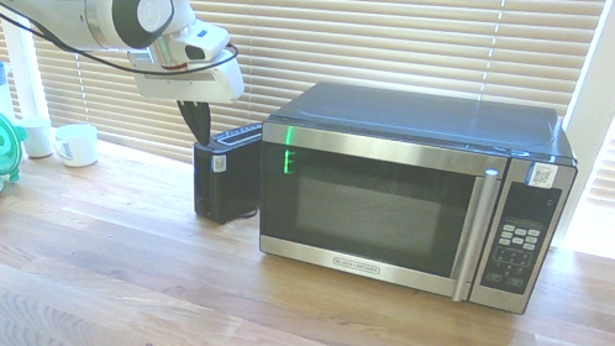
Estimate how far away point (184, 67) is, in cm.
75.9
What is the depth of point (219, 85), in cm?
75.6
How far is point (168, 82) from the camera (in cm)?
79.6
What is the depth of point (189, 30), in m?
0.71
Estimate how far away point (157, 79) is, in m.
0.80
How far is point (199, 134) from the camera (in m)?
0.86
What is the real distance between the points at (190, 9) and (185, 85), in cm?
11.8
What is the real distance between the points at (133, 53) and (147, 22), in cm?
18.6
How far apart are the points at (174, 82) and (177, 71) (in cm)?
2.1
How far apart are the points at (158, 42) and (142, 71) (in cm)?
10.3
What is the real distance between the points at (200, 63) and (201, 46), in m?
0.03
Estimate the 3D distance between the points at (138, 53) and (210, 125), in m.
0.17
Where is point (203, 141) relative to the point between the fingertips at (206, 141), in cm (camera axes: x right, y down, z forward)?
-0.6, 0.2, -0.9
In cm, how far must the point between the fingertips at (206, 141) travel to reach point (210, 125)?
3.5
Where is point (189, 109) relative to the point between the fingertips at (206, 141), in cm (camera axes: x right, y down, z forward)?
-2.5, -4.4, -5.3
